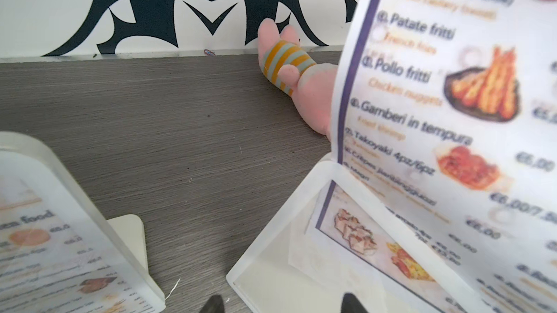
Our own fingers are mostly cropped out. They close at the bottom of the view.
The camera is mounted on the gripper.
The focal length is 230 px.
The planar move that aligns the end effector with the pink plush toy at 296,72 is three centimetres to the right and six centimetres up.
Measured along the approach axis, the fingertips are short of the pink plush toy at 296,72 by thirty centimetres.
